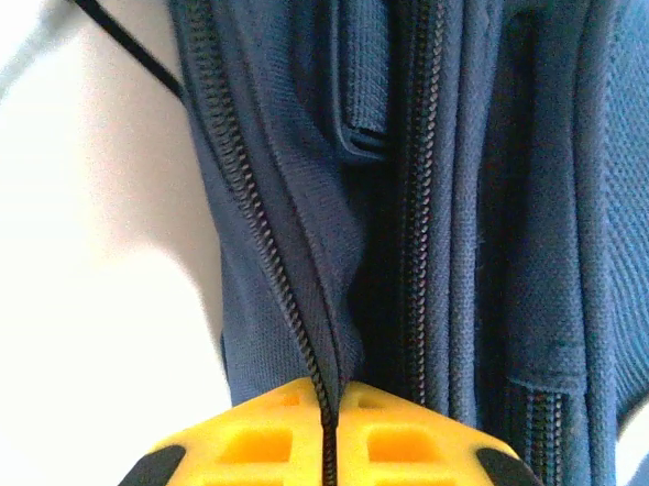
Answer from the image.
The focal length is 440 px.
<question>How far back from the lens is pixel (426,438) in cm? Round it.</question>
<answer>The estimated depth of pixel (426,438) from the camera is 7 cm.</answer>
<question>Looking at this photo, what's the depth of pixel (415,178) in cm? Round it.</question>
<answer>Judging by eye, pixel (415,178) is 8 cm from the camera.</answer>
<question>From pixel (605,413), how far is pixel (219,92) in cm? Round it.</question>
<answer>Pixel (605,413) and pixel (219,92) sit about 10 cm from each other.</answer>
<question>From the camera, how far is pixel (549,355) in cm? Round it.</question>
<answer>Pixel (549,355) lies at roughly 9 cm from the camera.</answer>
